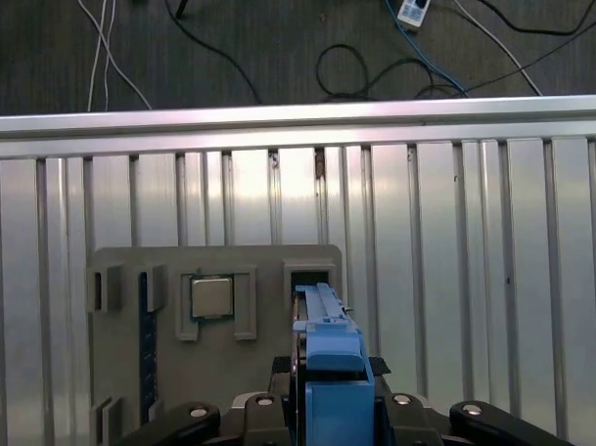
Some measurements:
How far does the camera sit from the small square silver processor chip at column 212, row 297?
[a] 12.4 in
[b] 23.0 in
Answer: a
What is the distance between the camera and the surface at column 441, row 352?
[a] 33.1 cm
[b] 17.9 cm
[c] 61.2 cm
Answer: a
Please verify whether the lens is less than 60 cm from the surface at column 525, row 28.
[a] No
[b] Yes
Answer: a
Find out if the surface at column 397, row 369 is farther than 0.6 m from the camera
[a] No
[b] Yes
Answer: a
